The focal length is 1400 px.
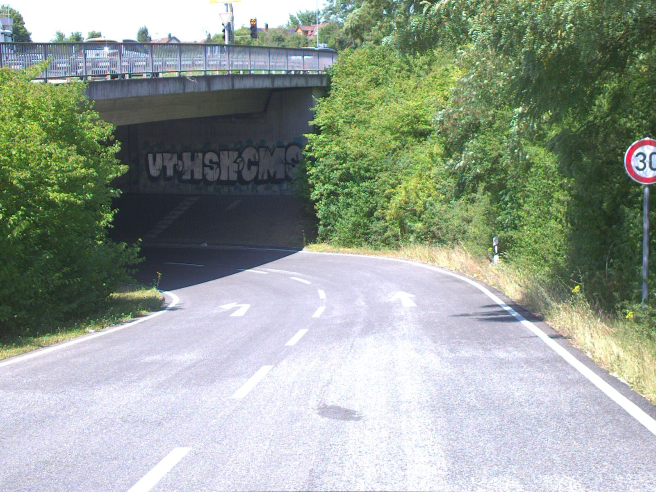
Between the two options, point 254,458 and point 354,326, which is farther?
point 354,326

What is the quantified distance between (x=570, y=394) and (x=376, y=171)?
3658 cm

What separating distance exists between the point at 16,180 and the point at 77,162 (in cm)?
164

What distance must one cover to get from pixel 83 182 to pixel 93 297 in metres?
2.74

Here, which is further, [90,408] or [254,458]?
[90,408]

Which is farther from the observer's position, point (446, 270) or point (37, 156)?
point (446, 270)

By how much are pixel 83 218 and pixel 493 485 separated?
64.5 ft

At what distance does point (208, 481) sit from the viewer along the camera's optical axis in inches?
339

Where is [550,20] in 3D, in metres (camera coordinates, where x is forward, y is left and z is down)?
(15.60, -2.48, -2.49)

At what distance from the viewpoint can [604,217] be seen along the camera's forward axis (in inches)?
874

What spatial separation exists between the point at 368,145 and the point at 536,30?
104 feet

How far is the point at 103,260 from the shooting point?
28648 millimetres

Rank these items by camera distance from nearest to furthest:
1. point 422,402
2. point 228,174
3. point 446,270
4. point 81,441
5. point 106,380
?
1. point 81,441
2. point 422,402
3. point 106,380
4. point 446,270
5. point 228,174

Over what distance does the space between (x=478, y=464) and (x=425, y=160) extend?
39.6 meters

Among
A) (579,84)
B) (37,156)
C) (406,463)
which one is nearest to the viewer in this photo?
(406,463)

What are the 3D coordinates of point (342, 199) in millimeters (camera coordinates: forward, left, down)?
(51875, -532, -1722)

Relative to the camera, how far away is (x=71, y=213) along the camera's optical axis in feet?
86.2

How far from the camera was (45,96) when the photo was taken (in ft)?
84.1

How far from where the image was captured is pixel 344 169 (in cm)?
5165

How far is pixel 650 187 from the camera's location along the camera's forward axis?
20552 millimetres

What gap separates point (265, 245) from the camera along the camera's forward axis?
53.4 meters

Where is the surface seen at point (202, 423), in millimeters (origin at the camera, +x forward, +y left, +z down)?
(11242, 1002, 1410)

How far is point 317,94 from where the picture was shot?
193ft
